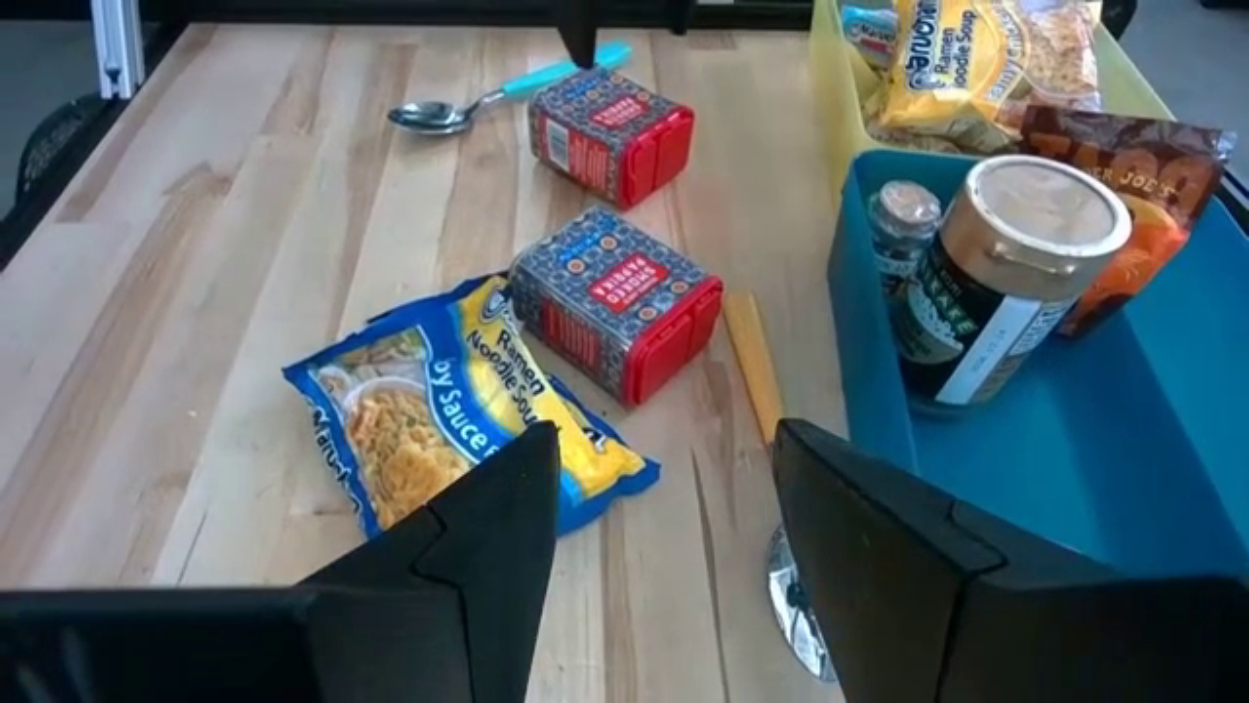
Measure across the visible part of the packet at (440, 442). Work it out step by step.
Actual size: about 9.5 cm
Endpoints: (348, 493), (552, 381)
Size in the image = sqrt((552 - 348)^2 + (493 - 381)^2) = 233 px
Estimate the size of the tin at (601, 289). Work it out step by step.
Actual size: about 9.1 cm
Endpoints: (540, 243), (692, 356)
Size in the image = sqrt((692 - 540)^2 + (356 - 243)^2) = 189 px
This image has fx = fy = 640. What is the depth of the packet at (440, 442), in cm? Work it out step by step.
Depth = focal length * actual size / size in the image = 640 * 9.5 / 233 = 26.1 cm
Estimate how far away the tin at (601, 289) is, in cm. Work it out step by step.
Depth = focal length * actual size / size in the image = 640 * 9.1 / 189 = 30.8 cm
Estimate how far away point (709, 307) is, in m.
0.300
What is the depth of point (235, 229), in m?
0.369
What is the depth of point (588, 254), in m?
0.305
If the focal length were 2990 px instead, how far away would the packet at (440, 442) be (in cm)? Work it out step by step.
Depth = focal length * actual size / size in the image = 2990 * 9.5 / 233 = 121.9 cm
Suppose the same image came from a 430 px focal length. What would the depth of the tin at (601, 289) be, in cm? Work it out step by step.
Depth = focal length * actual size / size in the image = 430 * 9.1 / 189 = 20.7 cm
